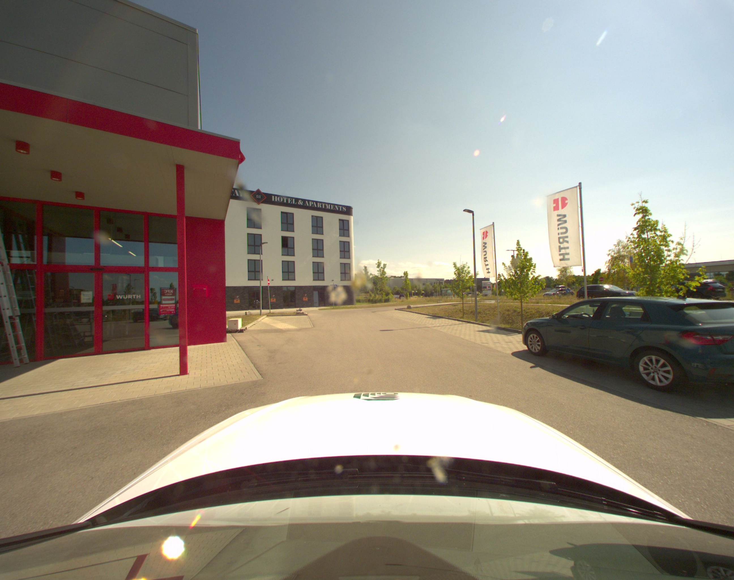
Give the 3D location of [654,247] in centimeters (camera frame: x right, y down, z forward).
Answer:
(1005, -143, 980)

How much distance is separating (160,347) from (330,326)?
6.71 metres

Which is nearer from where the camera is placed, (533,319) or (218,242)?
(533,319)

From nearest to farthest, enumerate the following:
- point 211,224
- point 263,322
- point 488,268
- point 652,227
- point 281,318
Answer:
point 211,224 → point 652,227 → point 263,322 → point 281,318 → point 488,268

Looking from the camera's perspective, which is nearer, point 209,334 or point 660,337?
point 660,337

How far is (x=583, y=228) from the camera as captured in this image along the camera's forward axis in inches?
526

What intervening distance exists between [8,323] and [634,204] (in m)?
19.7

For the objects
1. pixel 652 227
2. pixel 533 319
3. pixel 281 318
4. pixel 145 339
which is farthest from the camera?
pixel 281 318

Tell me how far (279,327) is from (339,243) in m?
27.4

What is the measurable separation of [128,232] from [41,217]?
212cm

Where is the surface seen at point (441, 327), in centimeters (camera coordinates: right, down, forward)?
(322, 178, 1272)

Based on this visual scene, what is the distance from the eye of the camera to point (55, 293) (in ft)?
23.5

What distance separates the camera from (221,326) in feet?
29.3

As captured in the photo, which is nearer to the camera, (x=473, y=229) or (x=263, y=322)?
(x=473, y=229)

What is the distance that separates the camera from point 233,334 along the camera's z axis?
11.0 meters

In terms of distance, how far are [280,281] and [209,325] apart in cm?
2718

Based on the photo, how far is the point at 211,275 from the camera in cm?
886

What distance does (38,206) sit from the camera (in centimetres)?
731

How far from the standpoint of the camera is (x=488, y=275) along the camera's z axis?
21.2 meters

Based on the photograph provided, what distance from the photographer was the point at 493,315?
22.8 metres

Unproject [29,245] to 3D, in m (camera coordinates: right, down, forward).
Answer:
(-8.96, -1.10, 7.18)

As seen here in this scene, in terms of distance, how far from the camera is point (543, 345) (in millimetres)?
6512

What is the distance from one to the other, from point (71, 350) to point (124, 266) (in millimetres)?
2491
